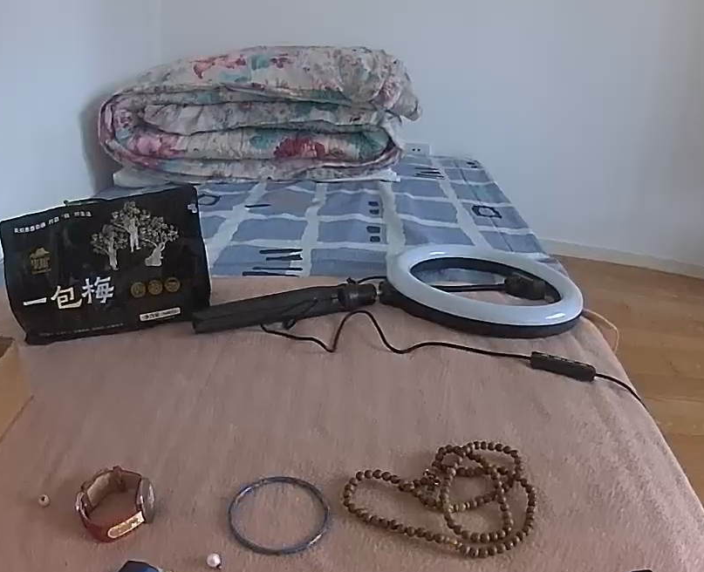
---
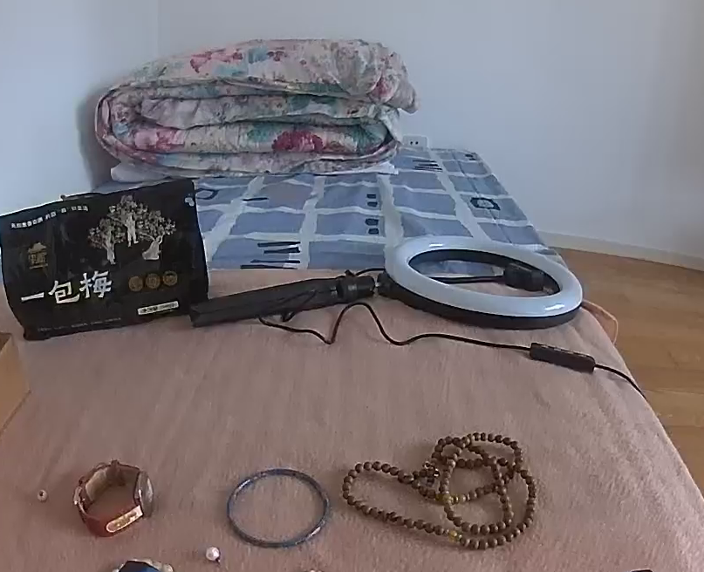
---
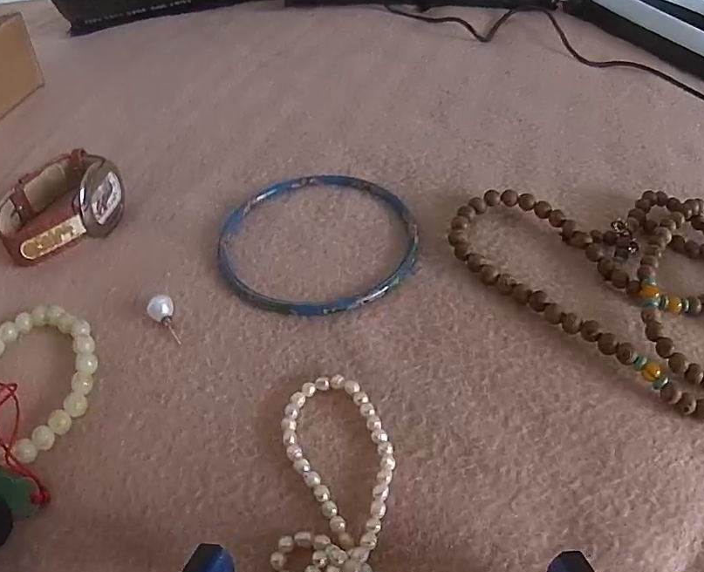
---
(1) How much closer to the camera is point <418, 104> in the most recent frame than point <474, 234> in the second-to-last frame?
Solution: 0.648 meters.
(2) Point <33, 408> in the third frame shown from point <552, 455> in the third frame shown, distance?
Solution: 0.162 meters.
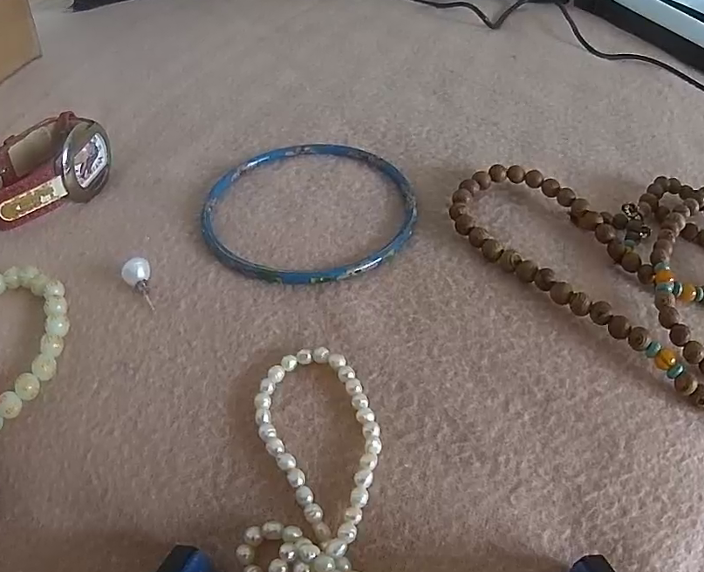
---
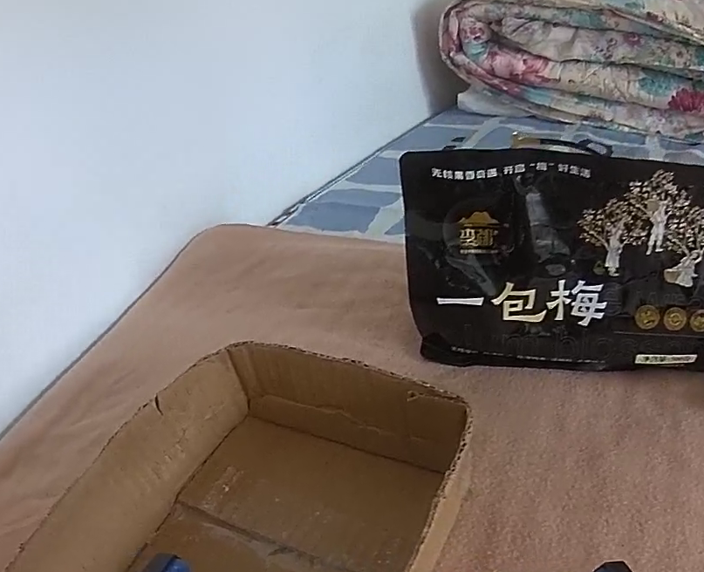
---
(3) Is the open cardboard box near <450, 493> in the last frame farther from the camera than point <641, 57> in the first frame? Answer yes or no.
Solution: No.
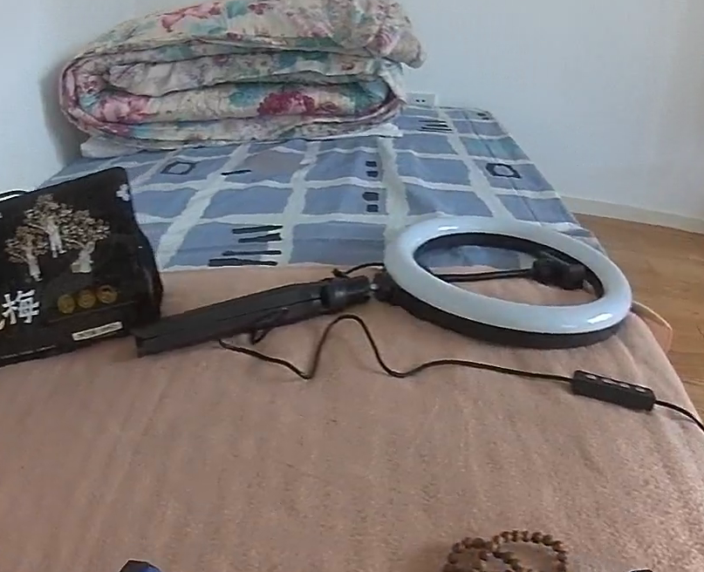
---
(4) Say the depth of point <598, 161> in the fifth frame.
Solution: 0.291 meters.
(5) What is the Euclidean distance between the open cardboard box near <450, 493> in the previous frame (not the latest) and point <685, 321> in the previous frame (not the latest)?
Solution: 0.210 meters.
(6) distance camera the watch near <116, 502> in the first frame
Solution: 0.343 meters.
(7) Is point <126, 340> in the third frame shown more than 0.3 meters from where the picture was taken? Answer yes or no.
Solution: No.
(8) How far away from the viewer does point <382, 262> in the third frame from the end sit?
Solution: 0.161 meters.
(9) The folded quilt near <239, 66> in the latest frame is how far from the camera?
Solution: 1.016 meters.
